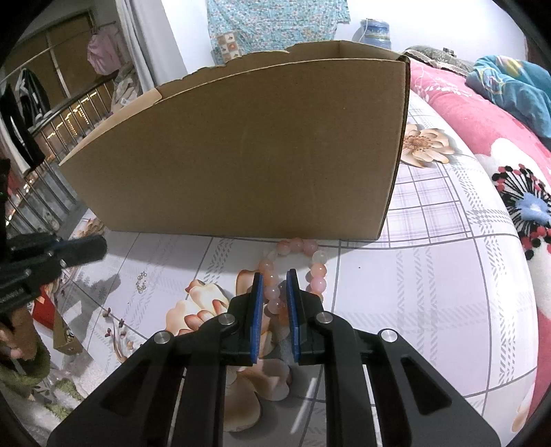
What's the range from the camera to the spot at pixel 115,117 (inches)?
7.9 inches
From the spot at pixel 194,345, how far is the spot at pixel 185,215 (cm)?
10.7 centimetres
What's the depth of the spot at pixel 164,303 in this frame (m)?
0.140 metres
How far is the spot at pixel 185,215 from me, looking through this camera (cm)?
14.9 centimetres
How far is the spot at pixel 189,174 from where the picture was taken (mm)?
112 millimetres
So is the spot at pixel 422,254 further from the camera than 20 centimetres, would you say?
nope
